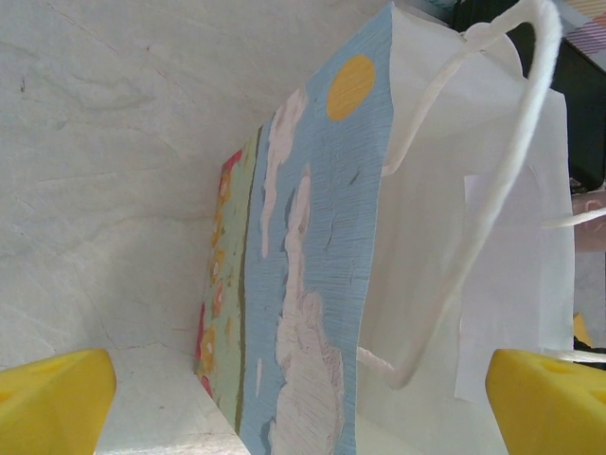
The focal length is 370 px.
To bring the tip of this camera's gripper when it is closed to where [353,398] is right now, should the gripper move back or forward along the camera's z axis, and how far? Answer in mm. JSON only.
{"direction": "forward", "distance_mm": 30}

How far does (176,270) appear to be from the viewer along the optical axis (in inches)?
14.03

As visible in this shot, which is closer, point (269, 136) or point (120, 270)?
point (269, 136)

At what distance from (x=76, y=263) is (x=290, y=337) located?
242mm

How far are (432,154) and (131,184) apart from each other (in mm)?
264

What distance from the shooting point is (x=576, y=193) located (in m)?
0.570

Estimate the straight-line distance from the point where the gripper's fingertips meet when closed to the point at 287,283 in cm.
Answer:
9.2

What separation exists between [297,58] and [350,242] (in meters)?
0.357

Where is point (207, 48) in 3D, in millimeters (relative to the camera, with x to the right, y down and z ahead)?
(-94, -189, 388)

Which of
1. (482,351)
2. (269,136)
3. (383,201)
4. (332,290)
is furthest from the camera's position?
(383,201)

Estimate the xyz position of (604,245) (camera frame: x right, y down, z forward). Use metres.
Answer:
(0.440, 0.025, 0.528)

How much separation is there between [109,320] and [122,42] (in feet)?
0.859

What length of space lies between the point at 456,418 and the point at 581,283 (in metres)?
0.574

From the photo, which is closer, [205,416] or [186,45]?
[205,416]

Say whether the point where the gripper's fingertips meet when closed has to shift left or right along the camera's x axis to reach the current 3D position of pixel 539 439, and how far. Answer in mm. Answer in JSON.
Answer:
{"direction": "right", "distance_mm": 49}

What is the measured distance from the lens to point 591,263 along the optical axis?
0.646 m

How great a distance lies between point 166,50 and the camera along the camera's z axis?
1.213 ft

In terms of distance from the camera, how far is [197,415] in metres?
0.352

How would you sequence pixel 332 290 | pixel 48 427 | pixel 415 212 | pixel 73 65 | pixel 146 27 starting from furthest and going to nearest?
pixel 146 27, pixel 73 65, pixel 415 212, pixel 332 290, pixel 48 427

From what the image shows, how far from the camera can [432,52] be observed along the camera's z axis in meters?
0.175

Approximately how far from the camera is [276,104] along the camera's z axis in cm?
41.6

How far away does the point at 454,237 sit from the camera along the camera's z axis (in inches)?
9.23

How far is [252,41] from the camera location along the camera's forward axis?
41.0cm

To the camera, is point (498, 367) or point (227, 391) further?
point (227, 391)

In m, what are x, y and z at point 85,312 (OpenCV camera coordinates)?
(-0.184, 0.073, 0.321)

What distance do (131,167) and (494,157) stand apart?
0.990 ft

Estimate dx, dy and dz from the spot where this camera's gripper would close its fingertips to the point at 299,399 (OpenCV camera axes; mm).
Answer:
(0, 37, 64)
